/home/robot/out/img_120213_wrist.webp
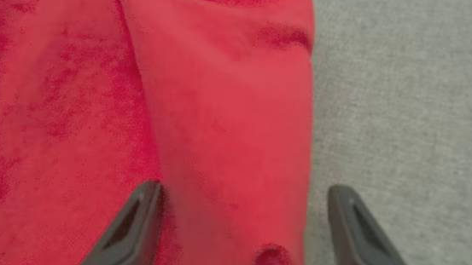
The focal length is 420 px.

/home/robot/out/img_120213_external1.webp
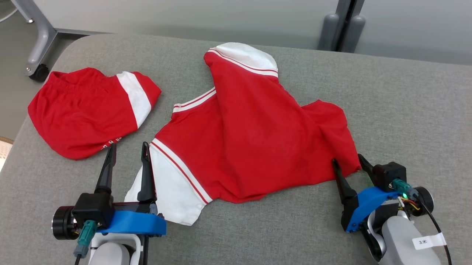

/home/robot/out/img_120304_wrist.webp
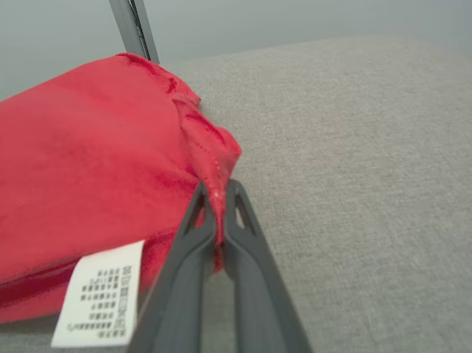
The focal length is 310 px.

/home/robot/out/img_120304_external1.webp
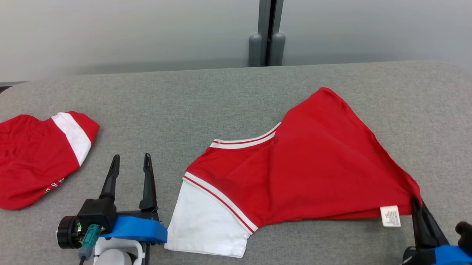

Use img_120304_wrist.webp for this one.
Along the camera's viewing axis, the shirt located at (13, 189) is 157 mm out.
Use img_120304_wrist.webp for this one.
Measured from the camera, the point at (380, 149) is 211 mm away.
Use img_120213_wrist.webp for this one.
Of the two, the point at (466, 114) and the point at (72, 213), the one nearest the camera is the point at (72, 213).
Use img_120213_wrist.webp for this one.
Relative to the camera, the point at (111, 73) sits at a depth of 123 mm.
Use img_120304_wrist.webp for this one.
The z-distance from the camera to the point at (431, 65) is 300 mm.
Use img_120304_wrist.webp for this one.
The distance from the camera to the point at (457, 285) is 143 mm.
